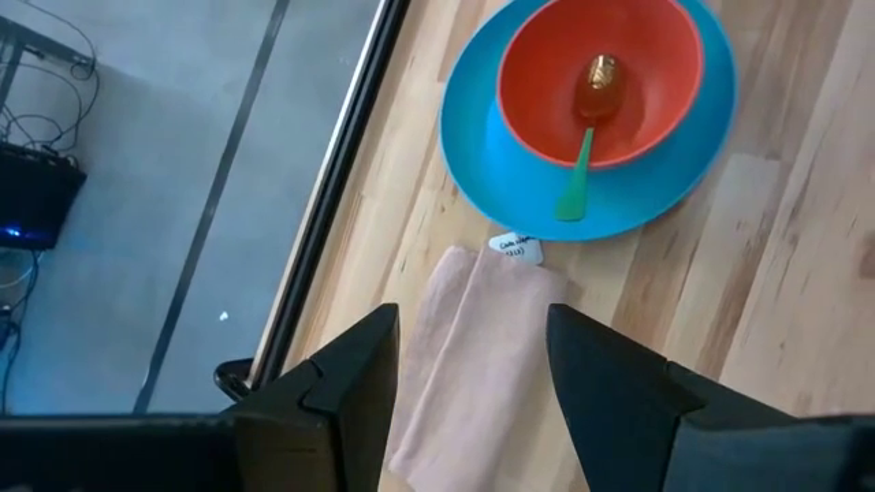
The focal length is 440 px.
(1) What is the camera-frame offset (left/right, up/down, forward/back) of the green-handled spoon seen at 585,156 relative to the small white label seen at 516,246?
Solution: right: 38 millimeters; up: 68 millimeters; back: 87 millimeters
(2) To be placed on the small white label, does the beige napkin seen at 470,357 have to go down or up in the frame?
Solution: up
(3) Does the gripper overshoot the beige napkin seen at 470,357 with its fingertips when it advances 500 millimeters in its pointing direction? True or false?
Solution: true
